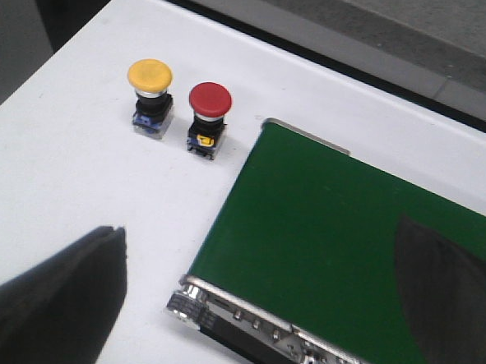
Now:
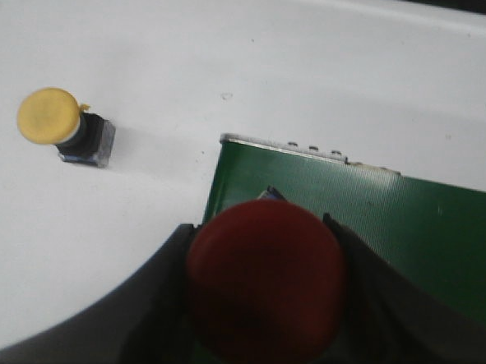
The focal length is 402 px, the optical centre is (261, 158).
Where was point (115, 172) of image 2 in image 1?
[166, 145]
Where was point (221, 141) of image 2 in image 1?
[263, 125]
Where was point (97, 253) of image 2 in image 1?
[136, 196]
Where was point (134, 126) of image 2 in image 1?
[187, 119]
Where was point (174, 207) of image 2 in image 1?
[205, 179]
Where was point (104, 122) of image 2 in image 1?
[173, 104]
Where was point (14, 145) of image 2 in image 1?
[92, 108]
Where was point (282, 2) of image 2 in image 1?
[309, 73]
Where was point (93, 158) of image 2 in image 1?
[156, 126]
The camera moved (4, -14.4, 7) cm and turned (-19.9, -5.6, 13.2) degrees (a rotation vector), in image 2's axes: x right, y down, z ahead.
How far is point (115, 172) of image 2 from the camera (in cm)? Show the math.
Match in image 1: (166, 145)
Lens distortion: small
With the camera's turn undone = (166, 145) rotated by (19.9, 5.6, -13.2) degrees = (185, 20)
Shift in y = 20 − 172 = -152 px
Pixels from centre = 20 − 158 = -138 px
Depth = (focal length × move down − pixels from centre × move ahead) / shift = (402 × (-14.4) − (-138) × 7) / (-152) = (-5788.8 − (-966)) / (-152) = -4822.8 / (-152) = 31.7 cm
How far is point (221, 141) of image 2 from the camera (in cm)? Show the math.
Match in image 1: (263, 125)
Lens distortion: small
With the camera's turn undone = (263, 125) rotated by (19.9, 5.6, -13.2) degrees = (279, -30)
Shift in y = -30 − 141 = -171 px
Pixels from centre = -30 − 158 = -188 px
Depth = (focal length × move down − pixels from centre × move ahead) / shift = (402 × (-14.4) − (-188) × 7) / (-171) = (-5788.8 − (-1316)) / (-171) = -4472.8 / (-171) = 26.2 cm
